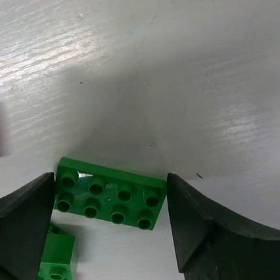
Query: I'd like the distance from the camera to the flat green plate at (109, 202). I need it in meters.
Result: 0.148 meters
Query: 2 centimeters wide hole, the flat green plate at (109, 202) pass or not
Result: No
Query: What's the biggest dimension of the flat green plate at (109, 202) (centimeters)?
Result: 6.2 centimeters
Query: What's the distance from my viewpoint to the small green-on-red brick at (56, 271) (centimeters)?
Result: 14.9 centimeters
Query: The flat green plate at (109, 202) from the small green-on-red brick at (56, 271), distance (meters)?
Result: 0.051 meters
